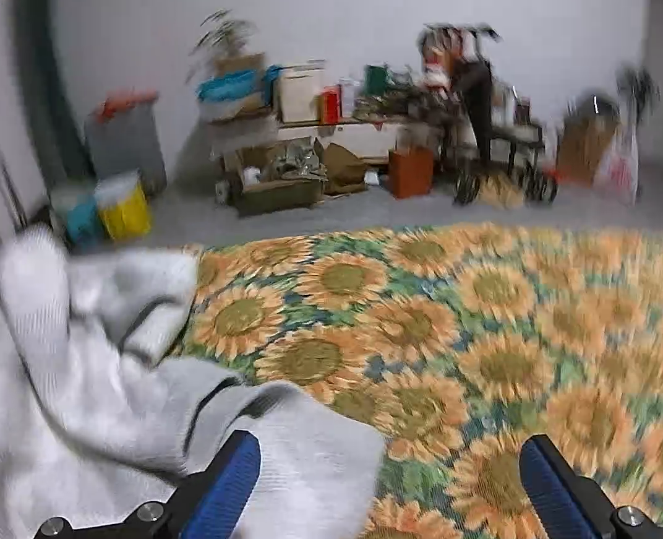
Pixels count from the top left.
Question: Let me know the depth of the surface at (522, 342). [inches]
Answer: Depth: 10.4 inches.

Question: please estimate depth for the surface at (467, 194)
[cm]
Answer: Maybe 200.8 centimetres.

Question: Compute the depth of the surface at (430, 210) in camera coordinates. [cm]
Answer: Somewhere near 196.8 centimetres.

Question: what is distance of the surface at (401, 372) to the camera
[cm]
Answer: 25.4 centimetres.

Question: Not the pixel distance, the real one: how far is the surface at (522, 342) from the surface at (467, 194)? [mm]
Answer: About 1911 millimetres.

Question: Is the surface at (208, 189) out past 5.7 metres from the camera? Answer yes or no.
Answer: no

